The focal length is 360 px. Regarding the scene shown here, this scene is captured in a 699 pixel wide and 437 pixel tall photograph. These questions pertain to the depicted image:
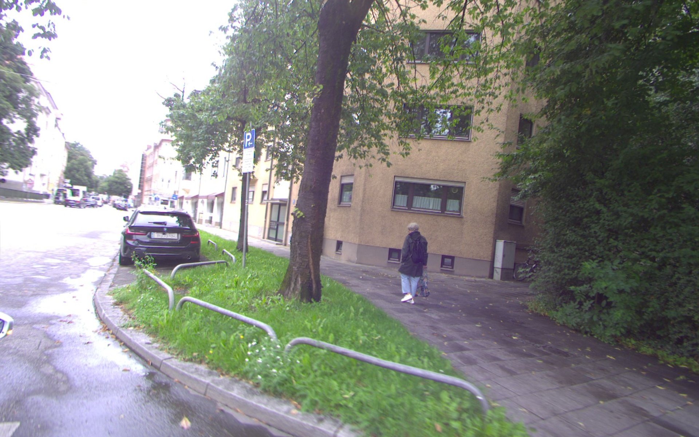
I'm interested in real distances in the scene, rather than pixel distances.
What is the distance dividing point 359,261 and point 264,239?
10.4 m

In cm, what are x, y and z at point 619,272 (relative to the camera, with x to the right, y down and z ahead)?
(440, 70, 590)

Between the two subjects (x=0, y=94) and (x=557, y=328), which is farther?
(x=0, y=94)

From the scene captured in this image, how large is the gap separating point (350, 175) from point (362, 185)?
3.90 feet

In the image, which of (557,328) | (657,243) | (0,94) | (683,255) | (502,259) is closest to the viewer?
(683,255)

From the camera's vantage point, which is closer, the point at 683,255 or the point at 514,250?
the point at 683,255

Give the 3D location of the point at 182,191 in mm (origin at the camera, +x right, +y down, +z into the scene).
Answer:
(-24947, -5279, 53124)

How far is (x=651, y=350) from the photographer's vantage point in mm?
5525

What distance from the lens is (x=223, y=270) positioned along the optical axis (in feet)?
24.4

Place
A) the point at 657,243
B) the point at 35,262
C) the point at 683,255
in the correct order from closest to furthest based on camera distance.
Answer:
1. the point at 683,255
2. the point at 657,243
3. the point at 35,262

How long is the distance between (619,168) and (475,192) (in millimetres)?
6980

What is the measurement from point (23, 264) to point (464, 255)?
40.8ft

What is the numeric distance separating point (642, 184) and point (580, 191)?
104 cm

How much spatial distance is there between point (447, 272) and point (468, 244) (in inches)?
48.6

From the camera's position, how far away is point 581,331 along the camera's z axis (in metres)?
6.47

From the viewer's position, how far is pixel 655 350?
18.1 feet

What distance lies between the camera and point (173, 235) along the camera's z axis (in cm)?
859

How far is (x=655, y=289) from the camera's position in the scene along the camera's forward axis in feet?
18.6

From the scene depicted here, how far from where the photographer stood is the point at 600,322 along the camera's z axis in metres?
6.49

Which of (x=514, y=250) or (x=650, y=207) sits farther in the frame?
(x=514, y=250)

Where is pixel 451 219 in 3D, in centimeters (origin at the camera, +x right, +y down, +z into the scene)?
(379, -30, 1349)

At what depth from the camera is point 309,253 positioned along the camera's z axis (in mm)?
5241

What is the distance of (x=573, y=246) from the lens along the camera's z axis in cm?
700
